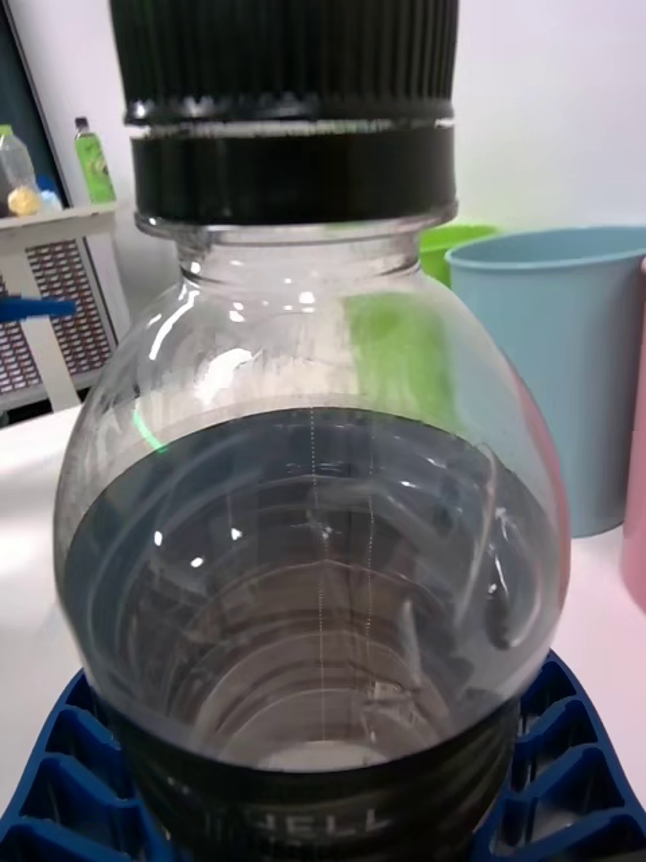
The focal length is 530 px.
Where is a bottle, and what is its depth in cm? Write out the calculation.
Location: (88, 148)
Opposite edges: (80, 118), (104, 202)
Apparent size = √((104 − 80)² + (202 − 118)²) = 87 px
Real size ≈ 22.6 cm
Distance = focal length × real size / apparent size = 530 × 22.6 / 87 = 137.7 cm
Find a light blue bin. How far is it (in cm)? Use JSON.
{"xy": [572, 318], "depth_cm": 34.1}
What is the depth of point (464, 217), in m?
0.57
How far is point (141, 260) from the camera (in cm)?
201.3
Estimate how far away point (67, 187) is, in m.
2.30
